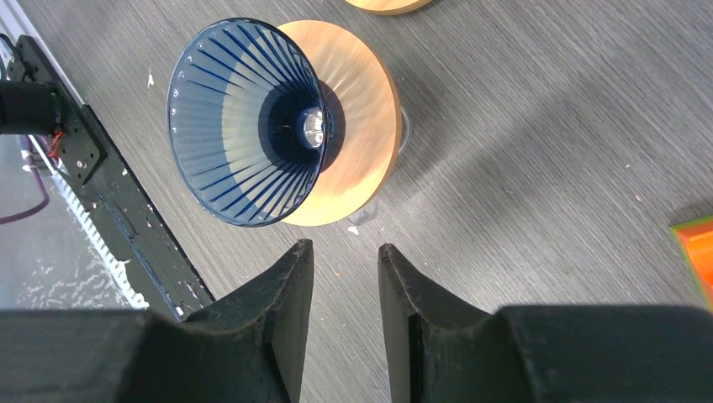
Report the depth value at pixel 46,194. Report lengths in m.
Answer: It's roughly 0.504 m from the lens.
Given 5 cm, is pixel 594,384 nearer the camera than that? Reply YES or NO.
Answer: YES
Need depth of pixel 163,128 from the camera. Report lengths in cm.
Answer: The camera is 39.5 cm from pixel 163,128.
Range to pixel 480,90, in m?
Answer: Pixel 480,90 sits about 0.260 m away.
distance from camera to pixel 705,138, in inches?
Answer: I'd say 8.4 in.
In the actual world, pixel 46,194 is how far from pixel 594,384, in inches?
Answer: Roughly 25.7 in.
